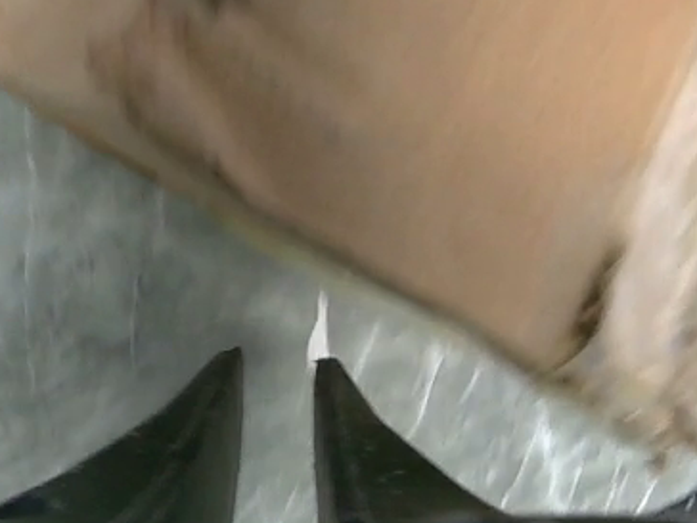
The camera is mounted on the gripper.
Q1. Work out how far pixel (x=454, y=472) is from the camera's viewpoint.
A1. About 0.243 m.

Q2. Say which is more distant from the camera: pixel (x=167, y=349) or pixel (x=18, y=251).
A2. Probably pixel (x=167, y=349).

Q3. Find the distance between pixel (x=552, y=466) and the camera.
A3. Its depth is about 0.270 m.

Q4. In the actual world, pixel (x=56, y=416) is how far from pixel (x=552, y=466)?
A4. approx 0.178 m

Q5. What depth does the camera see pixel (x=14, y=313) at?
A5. 0.156 m or so.

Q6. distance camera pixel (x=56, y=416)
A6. Roughly 0.166 m.

